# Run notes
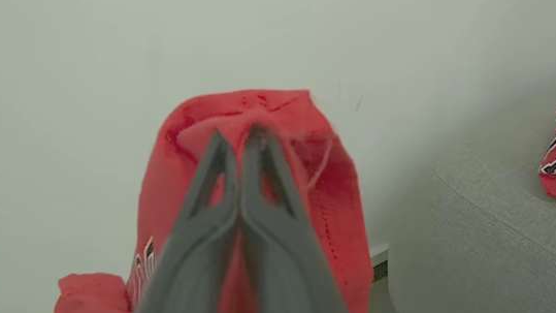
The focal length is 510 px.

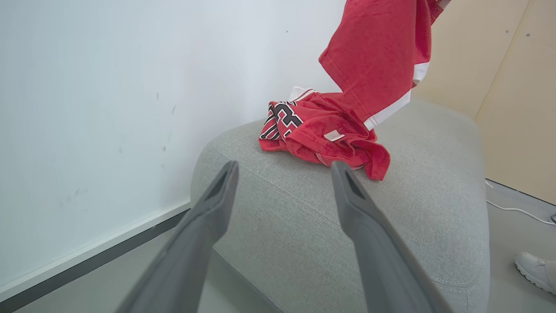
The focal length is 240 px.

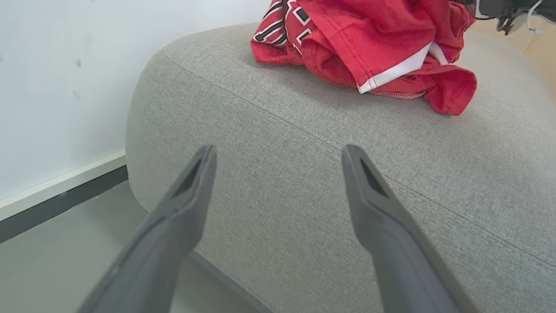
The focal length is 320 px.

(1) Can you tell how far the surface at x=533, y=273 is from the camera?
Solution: 0.237 m
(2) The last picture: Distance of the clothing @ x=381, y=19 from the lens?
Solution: 0.292 m
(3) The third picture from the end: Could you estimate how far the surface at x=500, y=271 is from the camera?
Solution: 0.519 m
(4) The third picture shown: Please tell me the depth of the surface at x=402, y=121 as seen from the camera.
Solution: 0.308 m
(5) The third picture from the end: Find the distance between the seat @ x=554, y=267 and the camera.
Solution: 0.484 m
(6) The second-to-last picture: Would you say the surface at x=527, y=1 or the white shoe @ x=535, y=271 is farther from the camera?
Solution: the surface at x=527, y=1
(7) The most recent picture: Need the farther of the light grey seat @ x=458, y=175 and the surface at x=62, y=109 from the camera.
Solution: the surface at x=62, y=109
